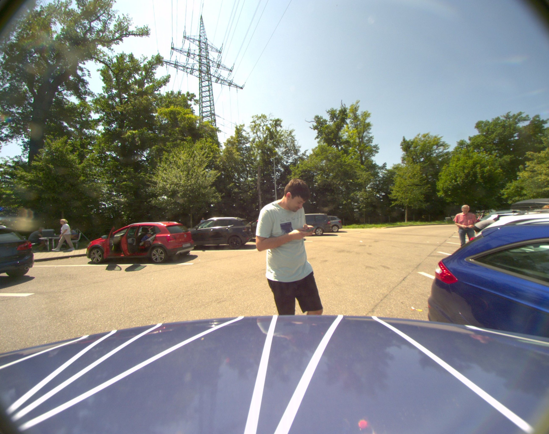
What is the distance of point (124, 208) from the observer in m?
19.5

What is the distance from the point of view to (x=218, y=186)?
2258cm

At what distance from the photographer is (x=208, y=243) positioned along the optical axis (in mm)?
9537

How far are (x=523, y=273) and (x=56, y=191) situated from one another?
17.6 metres

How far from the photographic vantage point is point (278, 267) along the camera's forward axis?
1681 millimetres

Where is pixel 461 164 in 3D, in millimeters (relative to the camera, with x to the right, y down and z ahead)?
(23763, -6908, 24676)

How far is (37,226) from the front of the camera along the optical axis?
53.2 feet

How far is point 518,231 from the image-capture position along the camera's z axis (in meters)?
3.30

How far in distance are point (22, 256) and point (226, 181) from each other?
19.0 m

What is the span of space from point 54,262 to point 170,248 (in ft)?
18.5

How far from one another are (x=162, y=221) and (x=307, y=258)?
22.4 metres

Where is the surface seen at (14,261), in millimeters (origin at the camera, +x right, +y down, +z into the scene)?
(-7059, 1135, 5215)

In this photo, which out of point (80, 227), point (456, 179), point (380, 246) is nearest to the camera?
point (380, 246)

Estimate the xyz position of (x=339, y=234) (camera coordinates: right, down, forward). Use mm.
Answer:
(5507, 1295, 16673)

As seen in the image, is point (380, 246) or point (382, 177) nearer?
point (380, 246)

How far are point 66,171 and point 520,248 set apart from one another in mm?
18219

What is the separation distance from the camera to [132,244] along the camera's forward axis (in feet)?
22.3

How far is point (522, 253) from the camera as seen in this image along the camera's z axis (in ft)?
4.53

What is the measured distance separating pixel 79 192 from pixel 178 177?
6.12 metres

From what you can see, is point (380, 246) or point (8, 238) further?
point (380, 246)

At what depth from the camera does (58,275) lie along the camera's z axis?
6.25m

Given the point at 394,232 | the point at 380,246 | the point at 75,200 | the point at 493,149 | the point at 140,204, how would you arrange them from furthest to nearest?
1. the point at 493,149
2. the point at 140,204
3. the point at 394,232
4. the point at 75,200
5. the point at 380,246

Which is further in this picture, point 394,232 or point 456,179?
point 456,179
